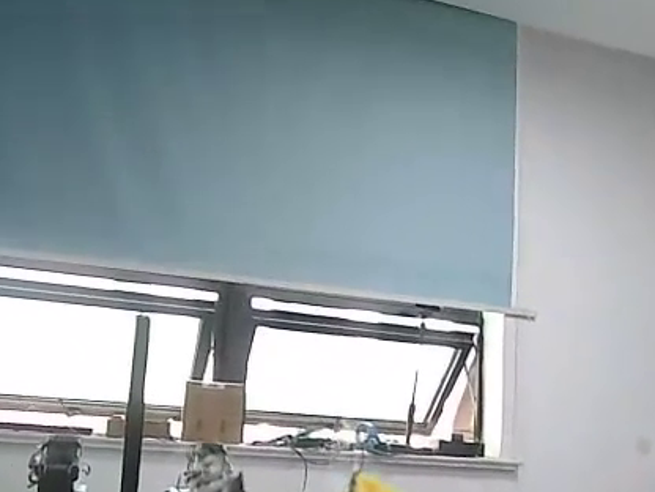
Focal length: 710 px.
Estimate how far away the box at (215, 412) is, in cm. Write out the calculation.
Real size: about 18.4 cm
Endpoints: (183, 410), (243, 414)
Apparent size = sqrt((243 - 183)^2 + (414 - 410)^2) = 60 px
Distance = focal length * real size / apparent size = 710 * 18.4 / 60 = 217.7 cm
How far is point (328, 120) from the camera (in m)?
2.44
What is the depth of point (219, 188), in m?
2.30
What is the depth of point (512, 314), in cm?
256.3
